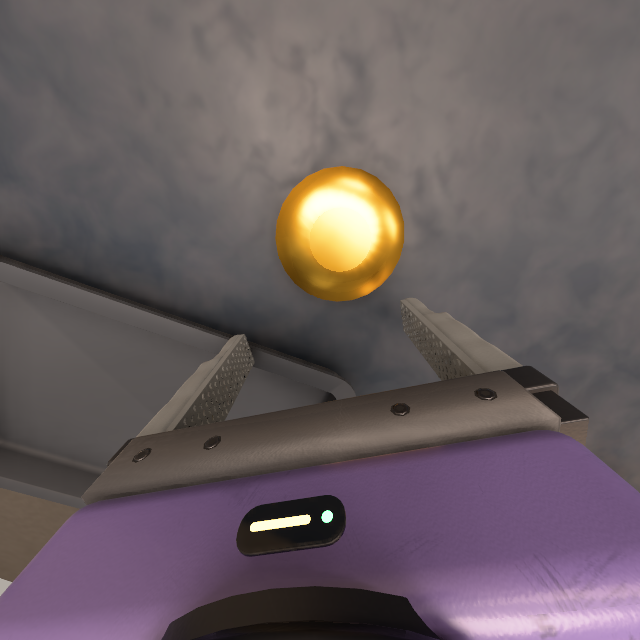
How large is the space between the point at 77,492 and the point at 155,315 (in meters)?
0.233

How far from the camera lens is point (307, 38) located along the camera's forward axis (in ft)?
0.524

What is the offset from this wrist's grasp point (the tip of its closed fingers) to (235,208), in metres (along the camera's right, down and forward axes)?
(-0.066, -0.093, 0.009)

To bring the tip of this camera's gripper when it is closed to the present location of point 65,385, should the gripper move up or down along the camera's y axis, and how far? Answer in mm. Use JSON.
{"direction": "down", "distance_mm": 55}

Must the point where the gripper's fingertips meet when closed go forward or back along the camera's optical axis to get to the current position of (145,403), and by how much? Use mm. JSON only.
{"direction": "forward", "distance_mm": 70}

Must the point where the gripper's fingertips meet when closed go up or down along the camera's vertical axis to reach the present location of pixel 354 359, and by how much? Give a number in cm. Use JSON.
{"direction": "down", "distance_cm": 2.7}

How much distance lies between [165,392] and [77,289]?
0.116 m

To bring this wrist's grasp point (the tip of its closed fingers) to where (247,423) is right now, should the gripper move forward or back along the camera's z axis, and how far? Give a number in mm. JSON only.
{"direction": "back", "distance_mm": 112}

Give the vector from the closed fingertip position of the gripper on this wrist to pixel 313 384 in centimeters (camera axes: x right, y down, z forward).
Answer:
(-0.8, 4.2, 2.0)

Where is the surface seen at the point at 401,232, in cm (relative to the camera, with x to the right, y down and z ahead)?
(5.6, -6.0, 17.7)

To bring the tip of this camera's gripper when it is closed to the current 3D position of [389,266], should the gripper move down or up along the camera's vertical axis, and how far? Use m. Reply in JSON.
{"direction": "up", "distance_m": 0.047}

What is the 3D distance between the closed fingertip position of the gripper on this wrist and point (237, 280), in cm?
8.7

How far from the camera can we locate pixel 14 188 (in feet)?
0.640

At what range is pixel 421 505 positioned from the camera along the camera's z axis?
43mm

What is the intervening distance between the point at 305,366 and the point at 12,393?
11.86 inches

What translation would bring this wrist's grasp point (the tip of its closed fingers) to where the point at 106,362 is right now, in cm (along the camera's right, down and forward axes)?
(-20.1, 3.0, 5.5)

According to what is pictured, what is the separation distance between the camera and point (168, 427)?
3.95 inches

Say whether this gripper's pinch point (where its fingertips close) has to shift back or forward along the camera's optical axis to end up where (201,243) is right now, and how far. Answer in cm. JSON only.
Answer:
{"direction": "forward", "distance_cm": 1.9}

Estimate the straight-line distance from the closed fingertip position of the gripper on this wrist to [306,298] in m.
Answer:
0.044

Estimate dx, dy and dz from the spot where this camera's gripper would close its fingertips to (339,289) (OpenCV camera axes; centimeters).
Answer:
(1.1, -3.1, 0.2)
